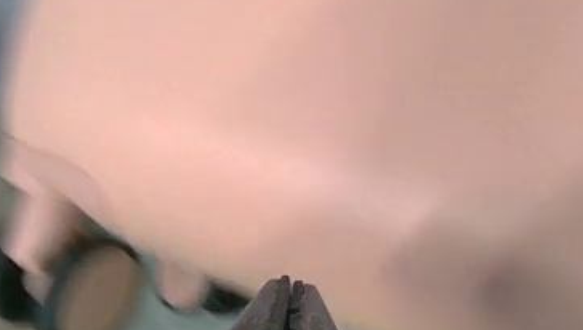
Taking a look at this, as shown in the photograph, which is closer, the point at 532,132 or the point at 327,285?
the point at 532,132

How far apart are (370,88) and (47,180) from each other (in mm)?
138

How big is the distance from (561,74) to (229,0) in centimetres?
10.8

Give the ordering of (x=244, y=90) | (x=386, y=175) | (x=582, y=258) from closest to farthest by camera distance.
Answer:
1. (x=582, y=258)
2. (x=386, y=175)
3. (x=244, y=90)

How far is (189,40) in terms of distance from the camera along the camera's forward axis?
0.778 ft

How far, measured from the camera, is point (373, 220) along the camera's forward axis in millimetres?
200

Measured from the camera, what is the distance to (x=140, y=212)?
0.807 ft

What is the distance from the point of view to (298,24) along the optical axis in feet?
0.717

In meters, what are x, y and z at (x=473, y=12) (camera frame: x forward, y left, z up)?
(0.194, -0.051, 0.042)

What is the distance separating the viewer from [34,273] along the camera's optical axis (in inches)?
11.63

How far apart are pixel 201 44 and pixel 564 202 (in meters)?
0.126

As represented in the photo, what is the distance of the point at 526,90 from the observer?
0.185 meters

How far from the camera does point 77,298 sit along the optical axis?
11.74 inches

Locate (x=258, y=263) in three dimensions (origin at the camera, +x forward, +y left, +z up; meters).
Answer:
(0.224, 0.010, -0.032)

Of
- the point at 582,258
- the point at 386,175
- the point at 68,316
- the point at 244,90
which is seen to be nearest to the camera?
the point at 582,258

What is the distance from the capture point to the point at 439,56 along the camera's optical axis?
0.647ft

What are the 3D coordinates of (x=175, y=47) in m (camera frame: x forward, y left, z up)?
(0.240, 0.039, 0.039)

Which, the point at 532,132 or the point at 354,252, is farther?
the point at 354,252

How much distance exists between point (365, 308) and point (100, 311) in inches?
5.90

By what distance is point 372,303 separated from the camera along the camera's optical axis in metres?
0.206

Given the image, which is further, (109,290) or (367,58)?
(109,290)

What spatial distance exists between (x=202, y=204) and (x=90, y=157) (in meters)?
0.052

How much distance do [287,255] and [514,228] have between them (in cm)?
7.1
